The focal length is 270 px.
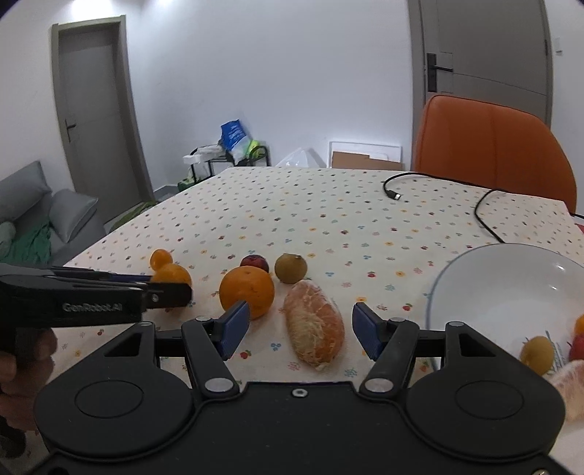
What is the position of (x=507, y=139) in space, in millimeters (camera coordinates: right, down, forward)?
(490, -242, 471)

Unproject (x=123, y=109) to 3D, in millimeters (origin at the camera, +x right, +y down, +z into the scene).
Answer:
(-1716, -1288, 2022)

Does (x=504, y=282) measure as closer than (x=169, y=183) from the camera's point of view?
Yes

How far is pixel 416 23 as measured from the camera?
1056mm

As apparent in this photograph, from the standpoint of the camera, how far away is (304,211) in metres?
0.354

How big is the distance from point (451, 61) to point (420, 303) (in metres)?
1.570

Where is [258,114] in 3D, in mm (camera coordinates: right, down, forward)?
(-295, -919, 1799)

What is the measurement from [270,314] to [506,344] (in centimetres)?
18.3

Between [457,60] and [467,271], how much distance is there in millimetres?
1555

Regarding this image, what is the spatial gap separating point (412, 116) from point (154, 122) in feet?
7.679

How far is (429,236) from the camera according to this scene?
28.0cm

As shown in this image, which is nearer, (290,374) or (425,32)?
(290,374)

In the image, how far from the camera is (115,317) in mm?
116

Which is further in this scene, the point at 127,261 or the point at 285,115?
the point at 285,115

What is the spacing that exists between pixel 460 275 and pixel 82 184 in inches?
108.36

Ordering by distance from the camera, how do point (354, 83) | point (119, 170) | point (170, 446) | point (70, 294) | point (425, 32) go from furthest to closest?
point (119, 170), point (354, 83), point (425, 32), point (70, 294), point (170, 446)

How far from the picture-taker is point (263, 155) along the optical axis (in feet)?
6.188

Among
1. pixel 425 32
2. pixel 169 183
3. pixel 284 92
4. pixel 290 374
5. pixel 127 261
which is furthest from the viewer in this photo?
pixel 169 183

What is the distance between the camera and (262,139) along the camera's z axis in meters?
1.892

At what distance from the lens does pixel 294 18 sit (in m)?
1.317

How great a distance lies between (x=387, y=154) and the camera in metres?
1.555

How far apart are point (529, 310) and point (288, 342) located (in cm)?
20.0

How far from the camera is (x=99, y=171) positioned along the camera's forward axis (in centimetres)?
201.5
